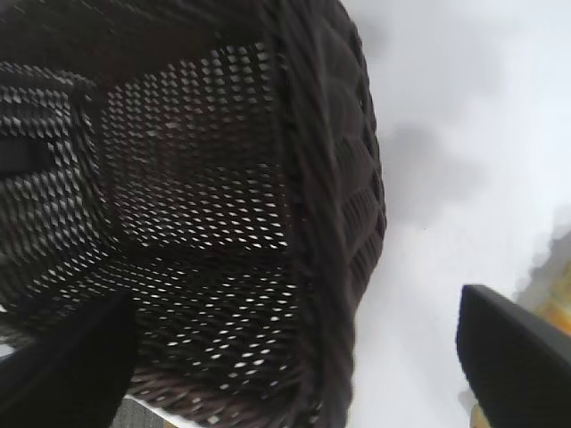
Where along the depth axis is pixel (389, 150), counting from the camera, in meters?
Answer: Roughly 0.327 m.
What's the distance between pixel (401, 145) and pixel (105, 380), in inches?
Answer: My estimate is 10.3 in.
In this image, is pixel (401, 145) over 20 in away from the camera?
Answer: No.
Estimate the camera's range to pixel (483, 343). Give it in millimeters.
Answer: It's about 106 mm away.
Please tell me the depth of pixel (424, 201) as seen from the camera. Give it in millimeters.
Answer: The depth is 314 mm.
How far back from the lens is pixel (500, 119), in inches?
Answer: Pixel (500, 119) sits about 11.5 in away.
